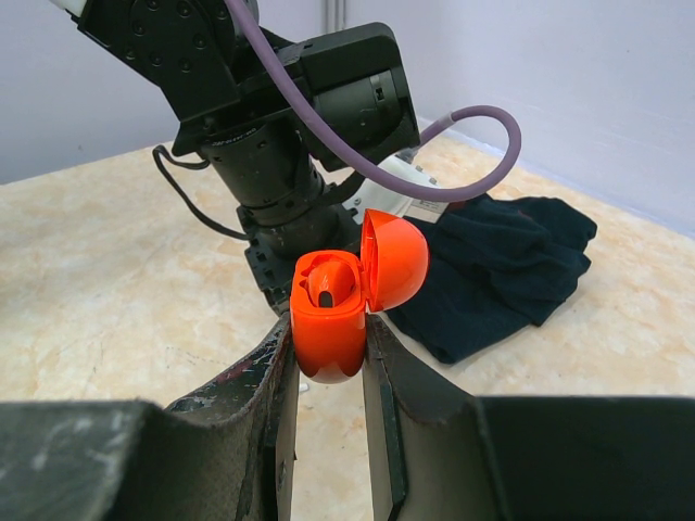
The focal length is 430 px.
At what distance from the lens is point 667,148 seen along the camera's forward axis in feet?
1.736

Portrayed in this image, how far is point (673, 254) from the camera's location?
506 mm

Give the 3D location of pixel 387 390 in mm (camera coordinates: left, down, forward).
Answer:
(-8, 25, 85)

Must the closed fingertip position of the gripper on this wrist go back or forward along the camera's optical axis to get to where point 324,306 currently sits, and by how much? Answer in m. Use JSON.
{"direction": "back", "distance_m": 0.039}

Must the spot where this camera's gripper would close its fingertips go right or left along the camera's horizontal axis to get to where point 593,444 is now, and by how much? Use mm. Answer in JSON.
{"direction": "right", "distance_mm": 22}

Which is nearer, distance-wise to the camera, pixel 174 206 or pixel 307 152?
pixel 307 152

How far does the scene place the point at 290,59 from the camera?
21.9cm

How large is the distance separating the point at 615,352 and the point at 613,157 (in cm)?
32.6

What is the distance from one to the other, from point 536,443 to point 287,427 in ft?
0.238

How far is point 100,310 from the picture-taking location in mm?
407

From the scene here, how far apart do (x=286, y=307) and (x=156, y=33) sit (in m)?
0.184

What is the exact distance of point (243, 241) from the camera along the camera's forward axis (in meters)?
0.498

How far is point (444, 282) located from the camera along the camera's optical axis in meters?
0.394

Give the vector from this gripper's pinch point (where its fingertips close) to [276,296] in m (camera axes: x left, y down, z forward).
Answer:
(0.046, 0.003, 0.152)

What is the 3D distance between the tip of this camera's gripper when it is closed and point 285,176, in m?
0.132

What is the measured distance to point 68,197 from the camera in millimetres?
567

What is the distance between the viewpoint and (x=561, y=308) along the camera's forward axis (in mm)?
428

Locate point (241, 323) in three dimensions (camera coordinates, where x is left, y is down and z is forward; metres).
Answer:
(0.099, 0.056, 0.399)

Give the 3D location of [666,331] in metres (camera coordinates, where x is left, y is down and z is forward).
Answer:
(-0.309, 0.066, 0.408)

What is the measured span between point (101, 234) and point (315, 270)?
47.4cm

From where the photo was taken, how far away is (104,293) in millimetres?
425

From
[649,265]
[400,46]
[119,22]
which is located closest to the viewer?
[119,22]

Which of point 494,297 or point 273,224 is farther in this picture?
point 494,297

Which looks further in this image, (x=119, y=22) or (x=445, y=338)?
(x=445, y=338)

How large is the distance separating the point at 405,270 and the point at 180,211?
50.0cm

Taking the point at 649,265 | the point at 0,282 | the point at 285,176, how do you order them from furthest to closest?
1. the point at 649,265
2. the point at 0,282
3. the point at 285,176
